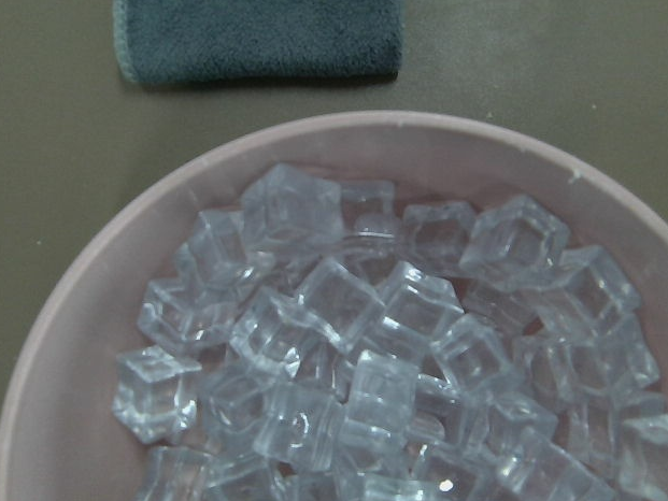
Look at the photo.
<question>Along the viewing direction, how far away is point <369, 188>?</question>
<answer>around 16 cm</answer>
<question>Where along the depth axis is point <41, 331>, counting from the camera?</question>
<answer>around 13 cm</answer>
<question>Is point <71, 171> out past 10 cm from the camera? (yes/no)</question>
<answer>yes</answer>
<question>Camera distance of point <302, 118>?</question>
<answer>around 22 cm</answer>
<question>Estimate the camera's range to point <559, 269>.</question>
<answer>around 15 cm</answer>
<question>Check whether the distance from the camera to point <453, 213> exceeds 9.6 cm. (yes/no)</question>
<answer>yes</answer>
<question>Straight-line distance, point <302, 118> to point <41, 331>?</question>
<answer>around 14 cm</answer>
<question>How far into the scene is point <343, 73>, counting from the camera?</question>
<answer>around 22 cm</answer>
